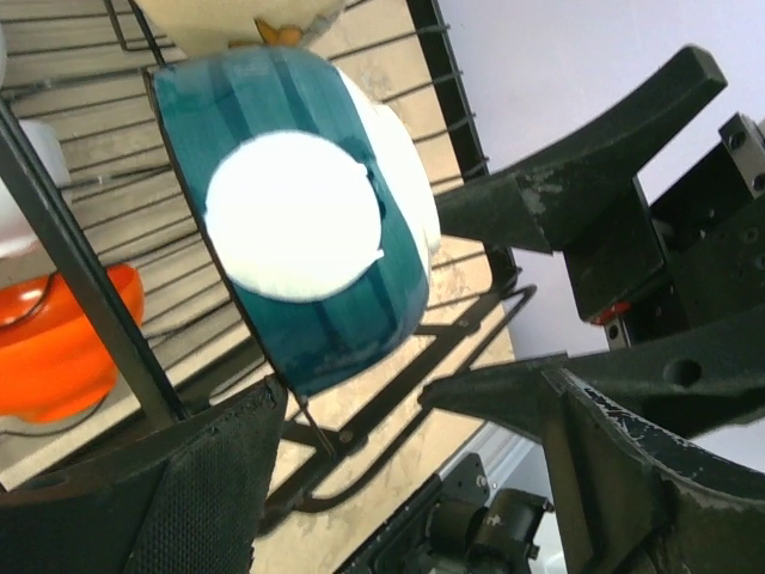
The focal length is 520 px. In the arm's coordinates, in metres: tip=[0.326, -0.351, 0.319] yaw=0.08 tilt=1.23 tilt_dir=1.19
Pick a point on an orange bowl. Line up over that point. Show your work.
Orange bowl: at (23, 361)
Spot straight below the gripper: (120, 378)
Offset right in the image ≈ -0.050 m
Offset up in the image ≈ 0.007 m
Image right, in the arm's axes = (cos(yaw), sin(yaw)) = (cos(0.08), sin(0.08)) = (0.997, 0.080)
Image up, in the arm's axes = (-sin(yaw), cos(yaw)) = (-0.080, 0.997)
Move = offset right · image right + offset up · image up = -0.050 · (0.997, 0.080) + 0.007 · (-0.080, 0.997) = (-0.050, 0.003) m
New position = tip + move = (0.326, -0.351) + (-0.050, 0.003) = (0.276, -0.348) m
Length of the move = √((-0.050)² + 0.003²) = 0.050 m
Lined up before the move (within 0.02 m)? 0.050 ≥ 0.02, so no
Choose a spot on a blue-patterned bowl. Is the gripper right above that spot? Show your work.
Blue-patterned bowl: at (293, 156)
Spot straight below the gripper: (120, 378)
Offset right in the image ≈ -0.040 m (measured in the arm's xy plane; from this camera angle, the point appears right of the landing spot)
Offset up in the image ≈ 0.057 m
Image right, in the arm's axes = (cos(yaw), sin(yaw)) = (cos(0.08), sin(0.08)) = (0.997, 0.080)
Image up, in the arm's axes = (-sin(yaw), cos(yaw)) = (-0.080, 0.997)
Move = offset right · image right + offset up · image up = -0.040 · (0.997, 0.080) + 0.057 · (-0.080, 0.997) = (-0.044, 0.054) m
New position = tip + move = (0.326, -0.351) + (-0.044, 0.054) = (0.282, -0.297) m
Length of the move = √((-0.044)² + 0.054²) = 0.070 m
Lined up (within 0.02 m)? 0.070 ≥ 0.02, so no
